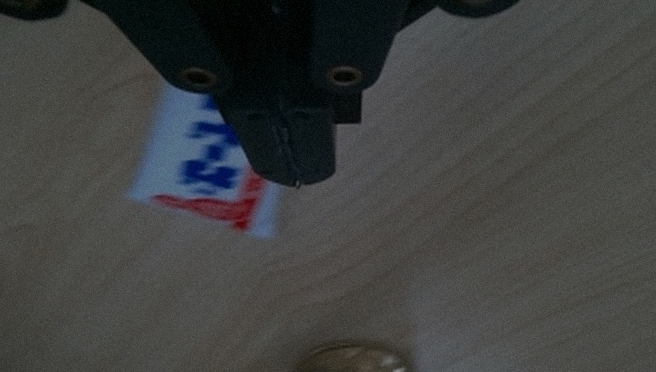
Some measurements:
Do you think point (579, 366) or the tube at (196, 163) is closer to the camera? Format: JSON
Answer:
{"estimate": "tube at (196, 163)"}
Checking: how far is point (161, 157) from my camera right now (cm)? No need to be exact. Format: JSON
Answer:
{"estimate_cm": 18}
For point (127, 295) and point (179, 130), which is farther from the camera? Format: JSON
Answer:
{"estimate": "point (127, 295)"}
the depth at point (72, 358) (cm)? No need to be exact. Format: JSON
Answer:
{"estimate_cm": 25}
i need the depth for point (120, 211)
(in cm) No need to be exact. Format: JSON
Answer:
{"estimate_cm": 20}
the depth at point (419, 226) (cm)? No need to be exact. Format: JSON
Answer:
{"estimate_cm": 19}
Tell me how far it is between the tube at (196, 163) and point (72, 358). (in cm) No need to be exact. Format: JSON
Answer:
{"estimate_cm": 15}
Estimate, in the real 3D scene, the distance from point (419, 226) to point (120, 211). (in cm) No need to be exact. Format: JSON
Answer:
{"estimate_cm": 13}
